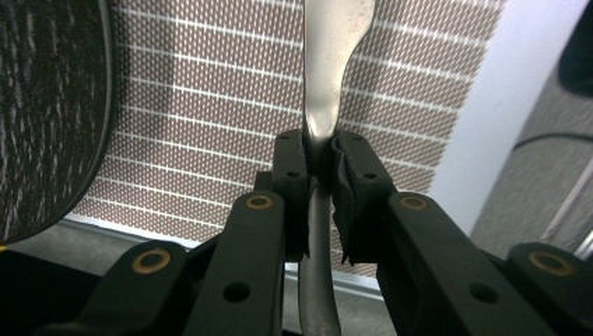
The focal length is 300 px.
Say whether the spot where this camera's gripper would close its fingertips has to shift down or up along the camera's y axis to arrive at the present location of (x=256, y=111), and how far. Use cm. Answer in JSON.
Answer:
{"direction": "up", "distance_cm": 2.6}

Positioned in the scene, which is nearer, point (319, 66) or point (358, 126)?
point (319, 66)

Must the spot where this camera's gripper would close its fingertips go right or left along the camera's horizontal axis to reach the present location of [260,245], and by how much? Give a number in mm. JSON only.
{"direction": "left", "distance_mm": 17}

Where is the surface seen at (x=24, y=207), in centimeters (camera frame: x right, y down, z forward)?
(-12.3, 1.8, 13.7)

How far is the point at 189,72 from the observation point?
0.12 m

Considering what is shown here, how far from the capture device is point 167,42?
0.394 feet

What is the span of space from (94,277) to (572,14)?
250mm

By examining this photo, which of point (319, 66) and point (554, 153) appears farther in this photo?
point (554, 153)

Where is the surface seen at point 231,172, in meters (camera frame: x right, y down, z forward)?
(-0.030, 0.002, 0.141)

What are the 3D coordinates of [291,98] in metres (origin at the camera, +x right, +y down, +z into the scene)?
(-0.002, -0.029, 0.126)

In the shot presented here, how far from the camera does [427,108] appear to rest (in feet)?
0.40

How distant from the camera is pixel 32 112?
0.407 ft

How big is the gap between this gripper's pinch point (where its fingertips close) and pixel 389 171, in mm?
40

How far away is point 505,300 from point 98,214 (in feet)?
0.57

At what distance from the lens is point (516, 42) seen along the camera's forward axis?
0.11 metres

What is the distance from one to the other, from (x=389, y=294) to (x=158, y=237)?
4.96 inches

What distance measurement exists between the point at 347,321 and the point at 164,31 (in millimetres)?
170

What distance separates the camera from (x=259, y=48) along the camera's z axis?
11.9cm

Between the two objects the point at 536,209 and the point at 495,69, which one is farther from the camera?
the point at 536,209

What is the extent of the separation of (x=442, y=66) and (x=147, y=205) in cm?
14.7

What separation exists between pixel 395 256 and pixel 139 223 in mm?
134

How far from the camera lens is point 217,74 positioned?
124 mm

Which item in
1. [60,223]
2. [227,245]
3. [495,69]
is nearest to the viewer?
[227,245]

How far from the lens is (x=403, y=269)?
7.0 cm

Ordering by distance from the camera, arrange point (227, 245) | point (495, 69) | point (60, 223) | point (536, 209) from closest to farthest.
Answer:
point (227, 245) < point (495, 69) < point (536, 209) < point (60, 223)

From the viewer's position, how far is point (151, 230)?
6.21 inches

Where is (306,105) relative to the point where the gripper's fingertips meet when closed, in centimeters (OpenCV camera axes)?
(-0.7, -2.2, -1.3)
